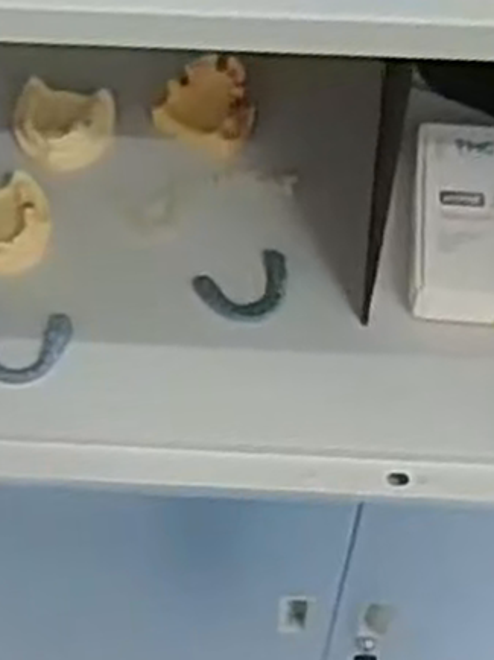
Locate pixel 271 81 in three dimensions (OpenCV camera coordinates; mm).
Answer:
(18, -181, 886)

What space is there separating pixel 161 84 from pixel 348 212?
0.172 m

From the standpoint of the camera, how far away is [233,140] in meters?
0.879

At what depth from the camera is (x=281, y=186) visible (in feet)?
2.830

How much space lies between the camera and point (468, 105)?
89.1 cm

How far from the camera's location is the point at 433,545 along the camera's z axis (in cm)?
147.4

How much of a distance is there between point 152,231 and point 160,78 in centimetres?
12.0

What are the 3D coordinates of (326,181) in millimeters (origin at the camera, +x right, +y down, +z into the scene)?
(56, -104, 856)

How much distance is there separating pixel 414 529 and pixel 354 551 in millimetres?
78

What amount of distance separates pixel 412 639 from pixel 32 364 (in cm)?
84.8

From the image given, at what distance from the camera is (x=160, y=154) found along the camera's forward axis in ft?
2.877

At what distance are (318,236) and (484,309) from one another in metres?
0.125

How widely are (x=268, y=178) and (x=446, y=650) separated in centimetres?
82.2

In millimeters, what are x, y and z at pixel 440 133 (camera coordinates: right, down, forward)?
(136, -139, 857)

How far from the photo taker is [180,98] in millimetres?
888

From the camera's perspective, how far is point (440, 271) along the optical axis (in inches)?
31.81

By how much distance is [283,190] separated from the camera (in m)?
0.861

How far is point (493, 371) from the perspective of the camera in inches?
32.56
